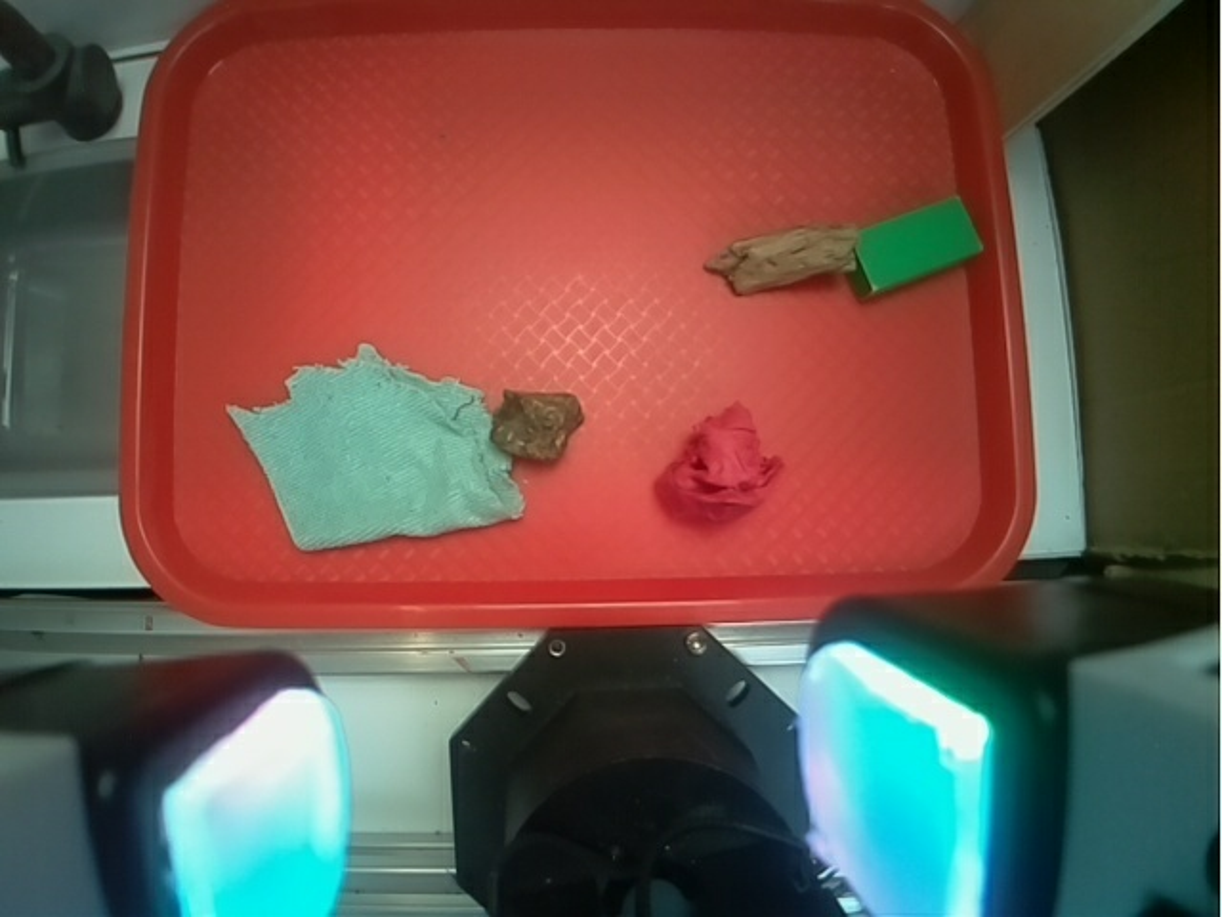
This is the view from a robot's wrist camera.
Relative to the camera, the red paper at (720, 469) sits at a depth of 24cm.
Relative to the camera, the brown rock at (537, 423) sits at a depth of 26cm.
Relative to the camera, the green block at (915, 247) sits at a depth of 28cm.
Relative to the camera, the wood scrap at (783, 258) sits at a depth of 28cm.
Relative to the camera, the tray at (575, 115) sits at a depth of 29cm.
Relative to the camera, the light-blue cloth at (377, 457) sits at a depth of 28cm.
